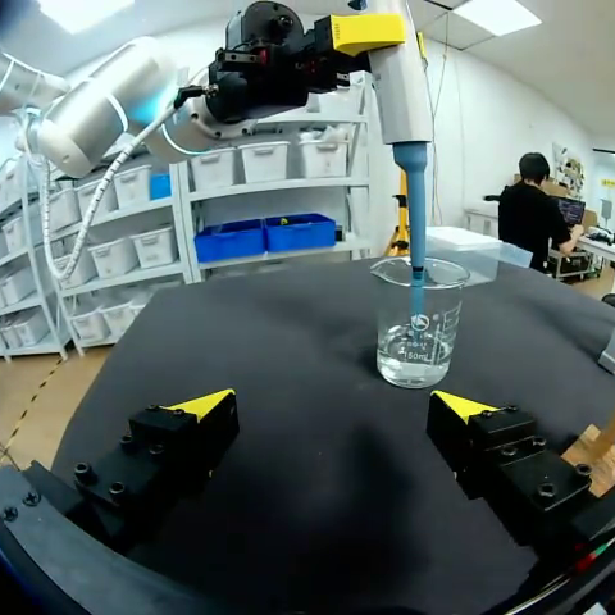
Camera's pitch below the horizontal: 25°
